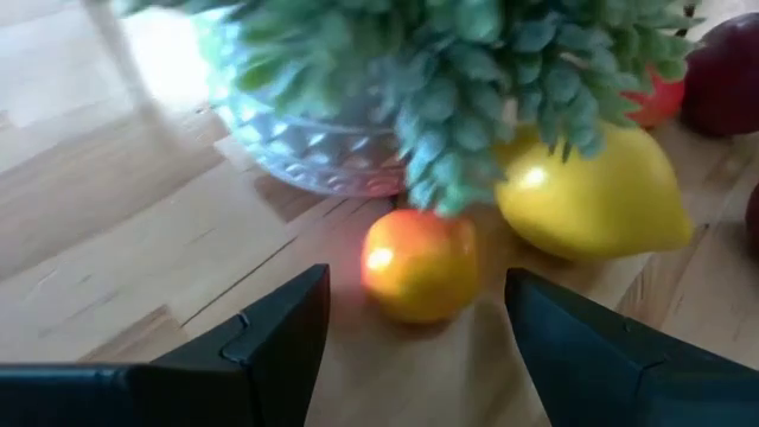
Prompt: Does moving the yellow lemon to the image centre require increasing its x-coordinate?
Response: no

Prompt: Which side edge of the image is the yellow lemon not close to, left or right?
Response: left

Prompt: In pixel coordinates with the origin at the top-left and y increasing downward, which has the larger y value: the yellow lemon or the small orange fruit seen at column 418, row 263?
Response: the small orange fruit

